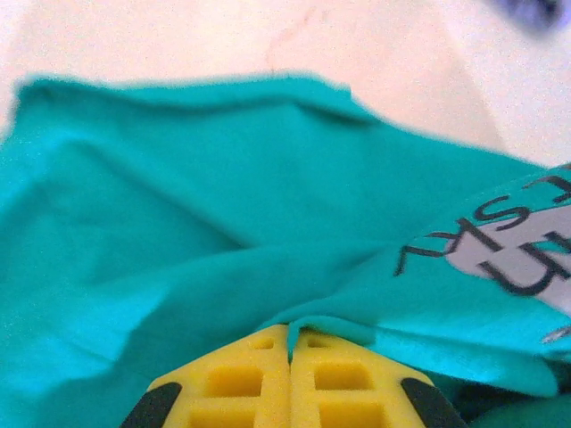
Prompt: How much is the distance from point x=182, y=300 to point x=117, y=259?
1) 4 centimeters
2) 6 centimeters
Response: 1

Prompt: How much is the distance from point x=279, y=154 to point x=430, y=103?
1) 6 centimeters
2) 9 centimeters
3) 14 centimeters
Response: 3

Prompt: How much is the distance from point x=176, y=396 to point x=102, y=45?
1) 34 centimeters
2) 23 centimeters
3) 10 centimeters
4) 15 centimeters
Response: 2

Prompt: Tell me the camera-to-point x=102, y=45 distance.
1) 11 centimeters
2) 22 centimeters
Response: 2

